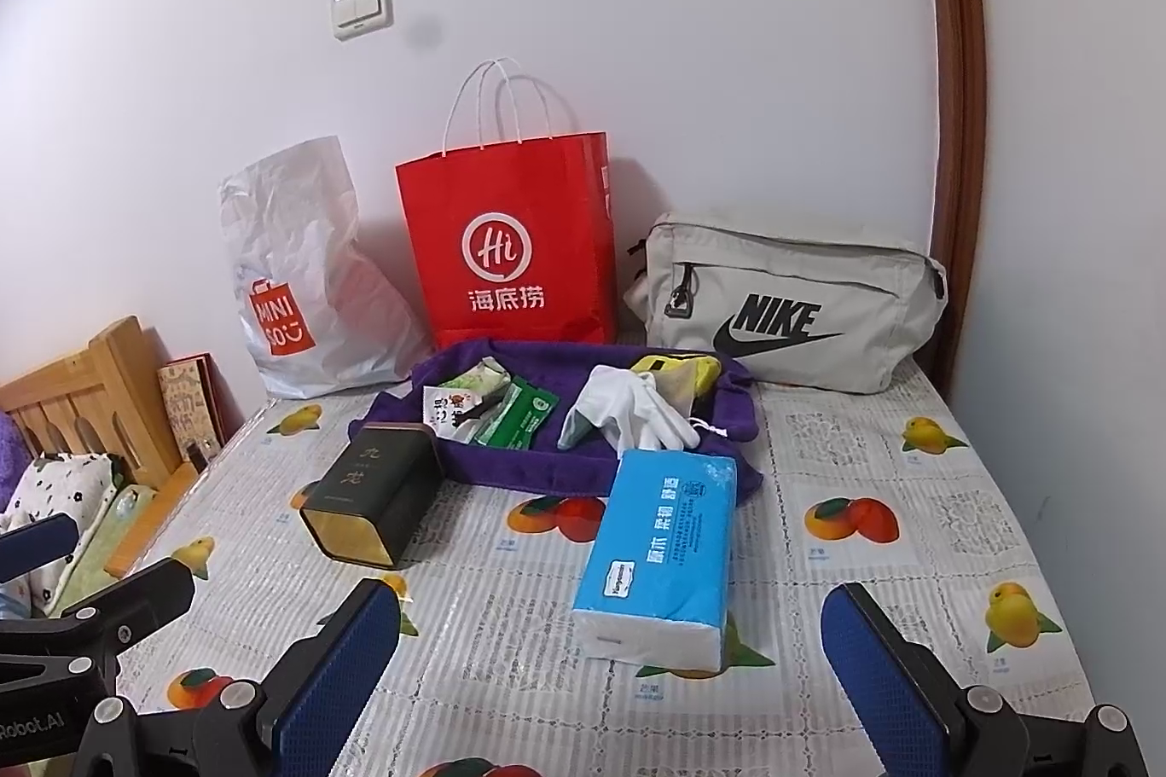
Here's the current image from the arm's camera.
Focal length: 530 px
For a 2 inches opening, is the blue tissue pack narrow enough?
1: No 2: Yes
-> 1
